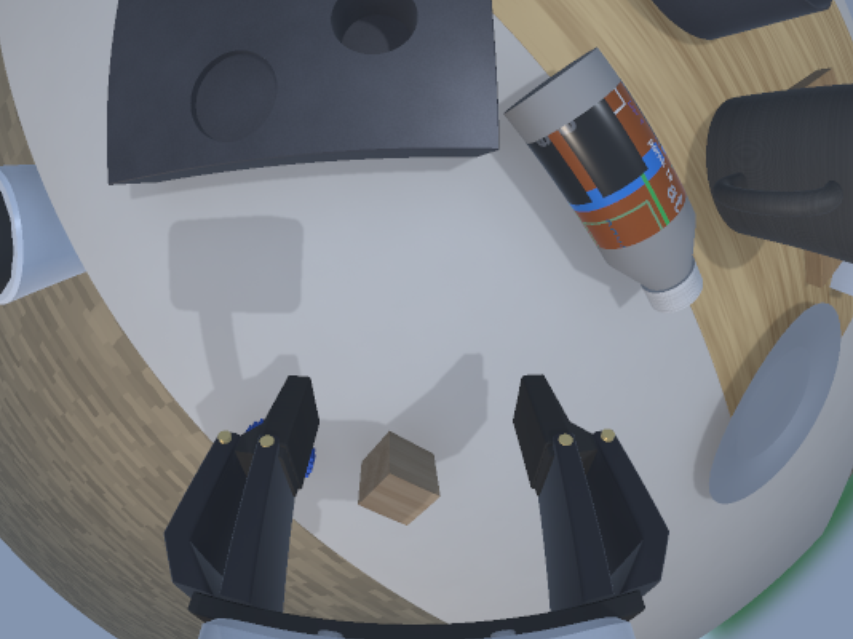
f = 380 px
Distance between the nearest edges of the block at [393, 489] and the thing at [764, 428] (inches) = 8.4
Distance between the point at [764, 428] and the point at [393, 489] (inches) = 13.0
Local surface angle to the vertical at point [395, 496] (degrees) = 90
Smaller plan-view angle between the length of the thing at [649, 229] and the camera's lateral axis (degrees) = 50
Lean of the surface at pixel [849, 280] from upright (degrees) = 0
